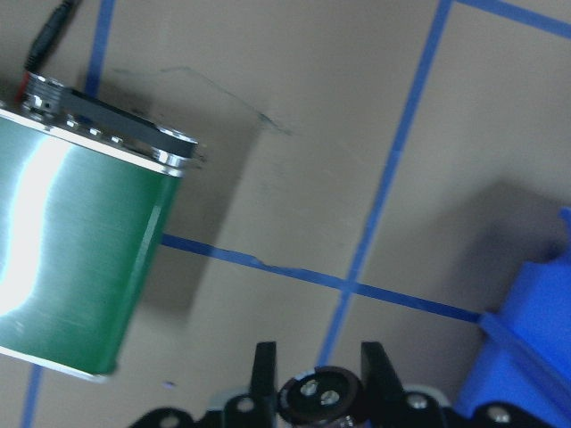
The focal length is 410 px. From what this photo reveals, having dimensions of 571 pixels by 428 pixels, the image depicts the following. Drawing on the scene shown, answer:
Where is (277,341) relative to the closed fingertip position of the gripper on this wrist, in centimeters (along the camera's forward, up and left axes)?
(20.2, -5.4, 2.2)

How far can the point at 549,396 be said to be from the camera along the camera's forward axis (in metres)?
0.280

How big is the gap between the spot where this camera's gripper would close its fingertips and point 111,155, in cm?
17.9

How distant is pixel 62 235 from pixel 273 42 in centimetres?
20.0

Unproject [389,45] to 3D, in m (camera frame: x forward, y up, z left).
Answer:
(0.310, 0.125, -0.074)

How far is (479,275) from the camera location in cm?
35.4

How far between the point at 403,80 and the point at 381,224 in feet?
0.375

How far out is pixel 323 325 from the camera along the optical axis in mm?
360

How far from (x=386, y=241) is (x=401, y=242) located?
0.012 metres

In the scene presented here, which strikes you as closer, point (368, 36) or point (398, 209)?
point (368, 36)

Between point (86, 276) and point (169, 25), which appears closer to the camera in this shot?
point (86, 276)

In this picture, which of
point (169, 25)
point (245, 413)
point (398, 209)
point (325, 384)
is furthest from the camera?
point (398, 209)

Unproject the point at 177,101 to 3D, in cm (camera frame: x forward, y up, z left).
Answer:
(31.5, 8.4, 8.6)

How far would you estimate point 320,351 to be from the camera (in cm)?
36.5

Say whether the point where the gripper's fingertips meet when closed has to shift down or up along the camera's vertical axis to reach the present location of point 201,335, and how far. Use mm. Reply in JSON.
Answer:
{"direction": "down", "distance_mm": 48}

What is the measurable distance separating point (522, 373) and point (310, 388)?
0.266m

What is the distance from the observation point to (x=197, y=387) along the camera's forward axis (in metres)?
0.369

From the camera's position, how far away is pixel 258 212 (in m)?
0.336

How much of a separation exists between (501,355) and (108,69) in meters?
0.391

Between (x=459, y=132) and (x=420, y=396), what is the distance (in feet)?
0.852

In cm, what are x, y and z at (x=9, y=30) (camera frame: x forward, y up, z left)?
(30.0, 13.3, 20.7)

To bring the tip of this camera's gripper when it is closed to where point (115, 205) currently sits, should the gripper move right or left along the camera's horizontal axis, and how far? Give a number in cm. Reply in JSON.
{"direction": "left", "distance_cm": 12.1}

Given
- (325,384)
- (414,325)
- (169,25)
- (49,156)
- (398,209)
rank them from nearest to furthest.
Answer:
(325,384), (49,156), (169,25), (398,209), (414,325)

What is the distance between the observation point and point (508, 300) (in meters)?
0.358

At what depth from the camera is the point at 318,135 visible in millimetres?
324

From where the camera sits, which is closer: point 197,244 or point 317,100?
point 317,100

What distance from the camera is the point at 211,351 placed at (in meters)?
0.362
